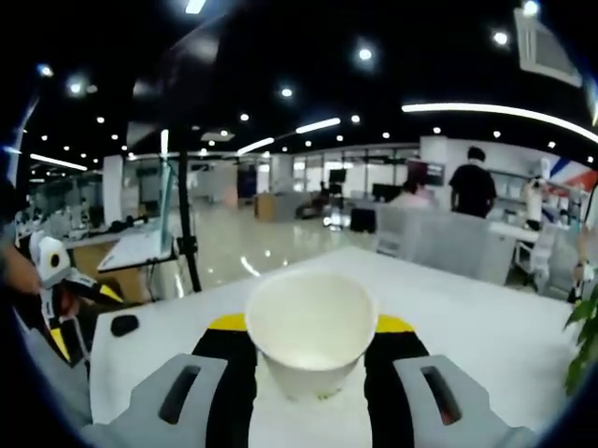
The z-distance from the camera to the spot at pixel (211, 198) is 18.3 ft.
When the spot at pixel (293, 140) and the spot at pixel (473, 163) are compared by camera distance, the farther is the spot at pixel (293, 140).
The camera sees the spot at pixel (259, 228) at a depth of 16.0 ft.
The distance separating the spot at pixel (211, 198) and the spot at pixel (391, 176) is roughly 17.7 ft.
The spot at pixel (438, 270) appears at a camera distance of 2.4 ft.
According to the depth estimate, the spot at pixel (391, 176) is 17.2 ft from the camera.
